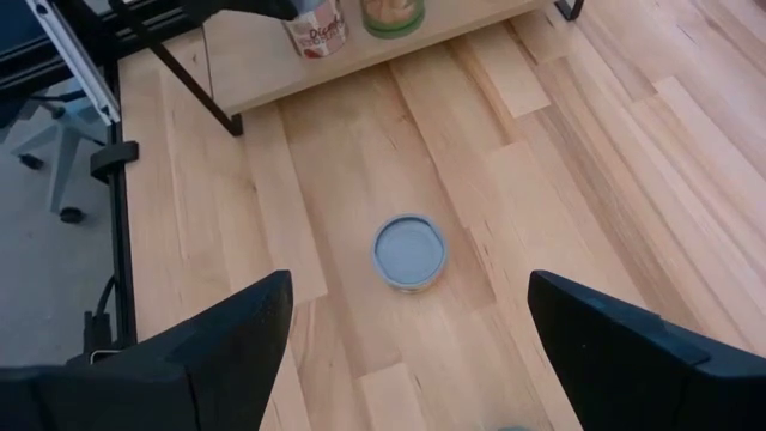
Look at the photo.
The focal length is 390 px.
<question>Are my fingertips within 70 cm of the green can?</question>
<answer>yes</answer>
